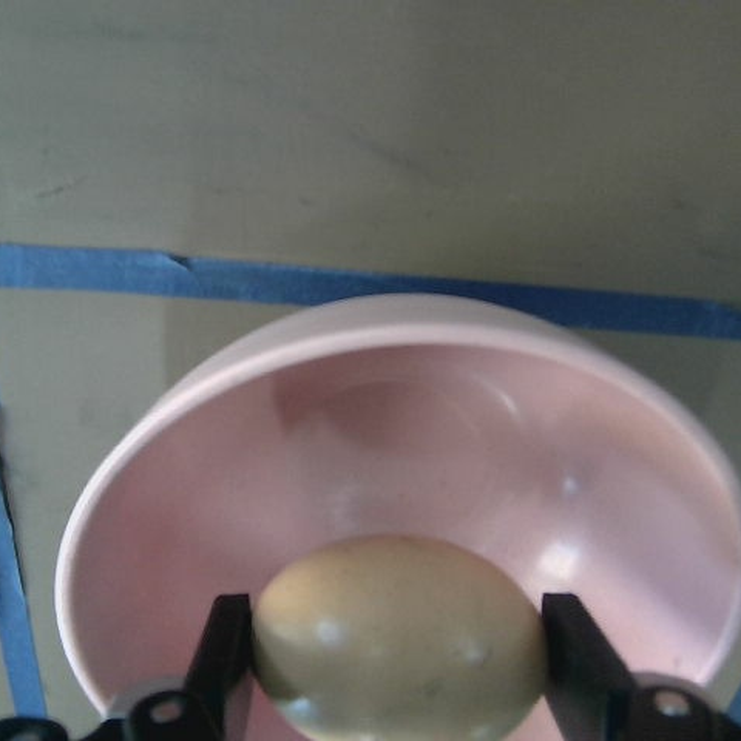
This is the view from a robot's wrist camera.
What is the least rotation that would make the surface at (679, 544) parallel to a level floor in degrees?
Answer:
61 degrees
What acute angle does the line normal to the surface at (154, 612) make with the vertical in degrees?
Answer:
69 degrees
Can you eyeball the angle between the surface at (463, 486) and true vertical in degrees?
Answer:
87 degrees
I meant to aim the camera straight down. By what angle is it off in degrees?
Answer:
30 degrees
